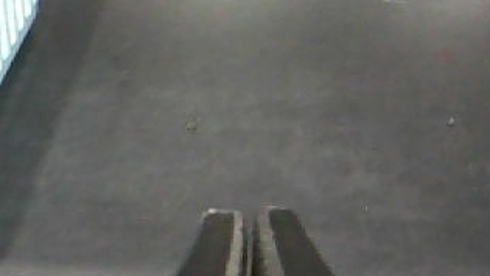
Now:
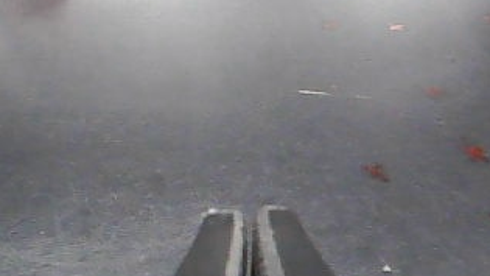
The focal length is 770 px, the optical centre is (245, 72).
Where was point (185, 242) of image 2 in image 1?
[289, 95]
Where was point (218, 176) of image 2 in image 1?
[314, 54]
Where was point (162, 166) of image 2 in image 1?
[269, 44]
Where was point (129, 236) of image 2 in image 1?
[245, 88]
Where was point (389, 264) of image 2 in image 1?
[453, 118]
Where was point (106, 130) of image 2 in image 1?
[223, 17]
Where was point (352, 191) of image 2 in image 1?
[425, 69]
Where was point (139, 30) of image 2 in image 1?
out of view
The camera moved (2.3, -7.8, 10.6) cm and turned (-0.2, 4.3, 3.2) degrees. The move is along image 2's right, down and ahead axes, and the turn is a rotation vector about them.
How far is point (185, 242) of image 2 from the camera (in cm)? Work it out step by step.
Match in image 1: (289, 95)
Lens distortion: small
Without the rotation = (289, 95) rotated by (0.2, -4.3, -3.2) degrees = (232, 91)
Parallax in y = 91 - 242 = -151 px
Pixels from centre = 91 - 72 = 19 px
Depth = (focal length * move down - pixels from centre * move ahead) / parallax = (770 * (-7.8) - 19 * 10.6) / (-151) = (-6006 - 201.4) / (-151) = -6207.4 / (-151) = 41.1 cm
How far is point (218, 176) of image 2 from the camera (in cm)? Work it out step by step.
Match in image 1: (314, 54)
Lens distortion: small
Without the rotation = (314, 54) rotated by (0.2, -4.3, -3.2) degrees = (255, 49)
Parallax in y = 49 - 176 = -127 px
Pixels from centre = 49 - 72 = -23 px
Depth = (focal length * move down - pixels from centre * move ahead) / parallax = (770 * (-7.8) - (-23) * 10.6) / (-127) = (-6006 - (-243.8)) / (-127) = -5762.2 / (-127) = 45.4 cm
